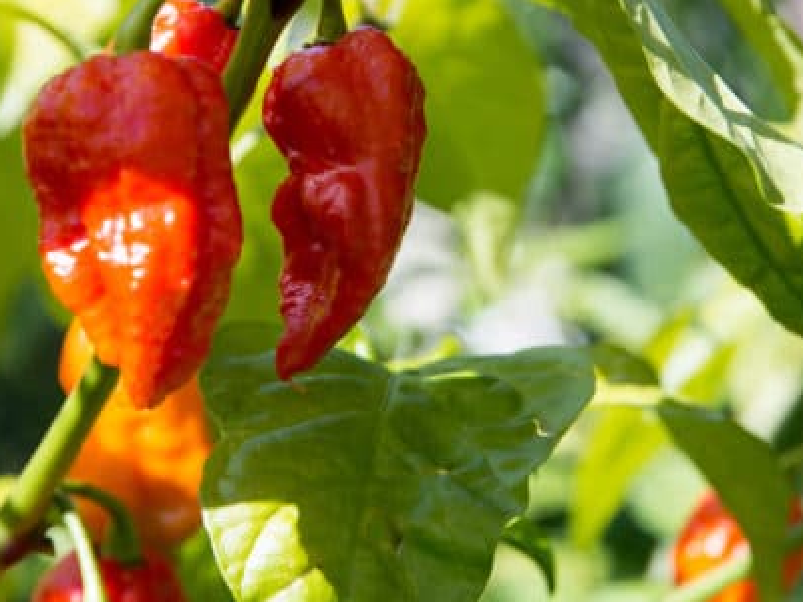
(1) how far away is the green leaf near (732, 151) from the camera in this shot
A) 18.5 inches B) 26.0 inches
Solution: A)
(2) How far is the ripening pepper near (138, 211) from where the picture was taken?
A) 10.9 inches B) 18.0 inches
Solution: B)
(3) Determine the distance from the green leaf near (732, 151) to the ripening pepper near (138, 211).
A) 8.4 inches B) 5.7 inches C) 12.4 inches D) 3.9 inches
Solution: D)
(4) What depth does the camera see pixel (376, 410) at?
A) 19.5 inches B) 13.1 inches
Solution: A)
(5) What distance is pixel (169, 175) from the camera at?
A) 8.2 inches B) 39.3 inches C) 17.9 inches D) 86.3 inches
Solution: C)
